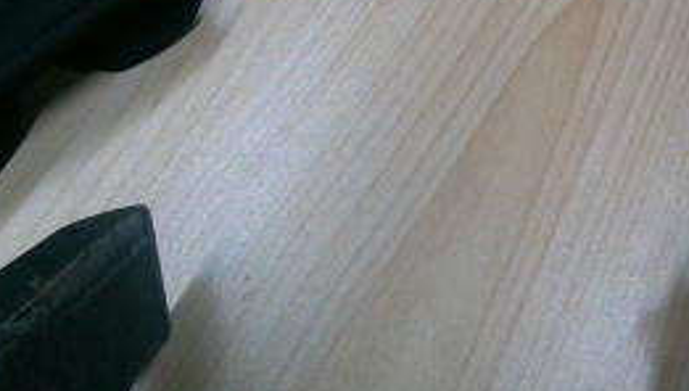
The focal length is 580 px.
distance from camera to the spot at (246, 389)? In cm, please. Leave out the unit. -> 9.2
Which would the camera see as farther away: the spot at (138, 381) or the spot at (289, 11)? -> spot at (289, 11)
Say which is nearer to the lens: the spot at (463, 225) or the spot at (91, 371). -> spot at (91, 371)
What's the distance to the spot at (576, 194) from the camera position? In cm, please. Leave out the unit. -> 10.2
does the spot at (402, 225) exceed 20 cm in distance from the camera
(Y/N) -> N
